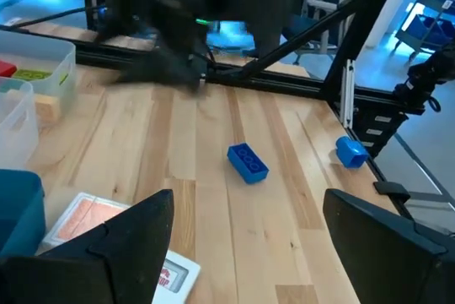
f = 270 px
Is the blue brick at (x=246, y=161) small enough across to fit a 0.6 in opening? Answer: no
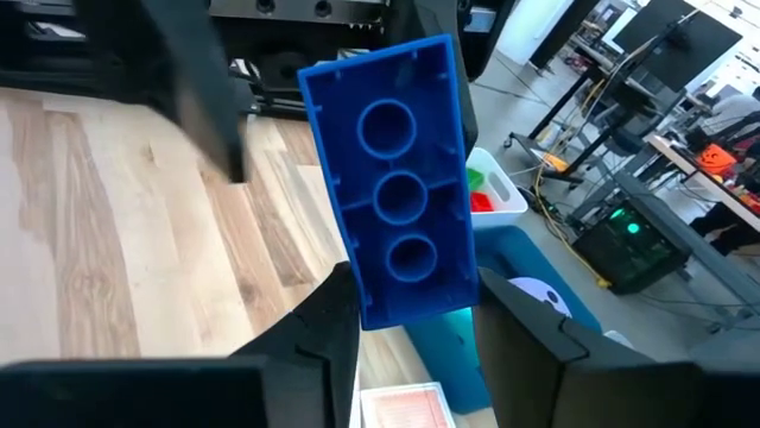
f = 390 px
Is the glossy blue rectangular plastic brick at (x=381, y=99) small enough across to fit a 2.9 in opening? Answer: yes
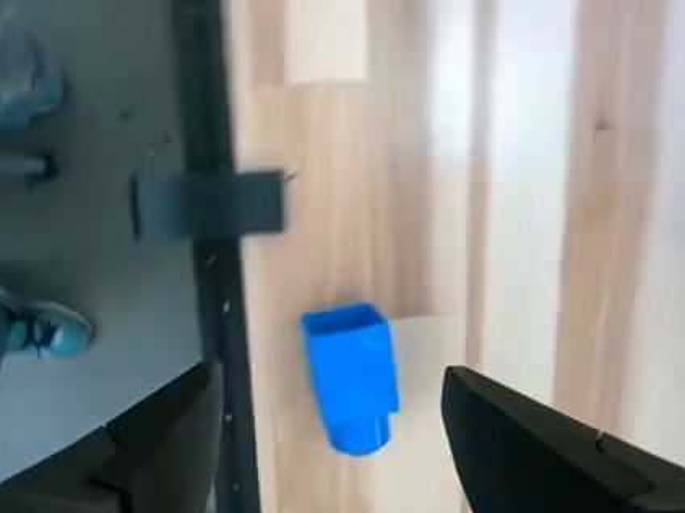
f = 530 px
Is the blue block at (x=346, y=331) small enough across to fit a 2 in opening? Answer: yes
